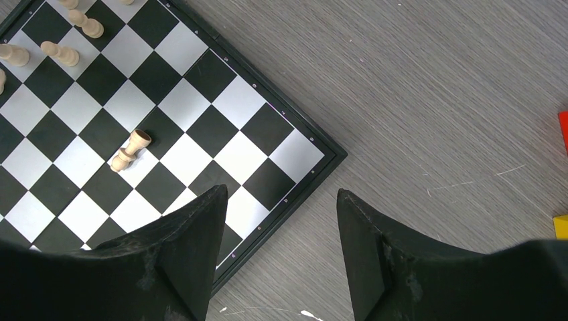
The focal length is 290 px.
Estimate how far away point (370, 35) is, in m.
0.278
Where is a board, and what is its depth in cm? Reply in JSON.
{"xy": [160, 79], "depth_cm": 26.4}
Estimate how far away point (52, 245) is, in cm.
27.2
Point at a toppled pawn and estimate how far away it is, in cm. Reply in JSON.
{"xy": [138, 140], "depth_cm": 25.1}
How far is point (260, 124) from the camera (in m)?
0.263
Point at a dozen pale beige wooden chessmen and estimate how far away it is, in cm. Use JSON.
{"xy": [65, 53], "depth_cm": 25.6}
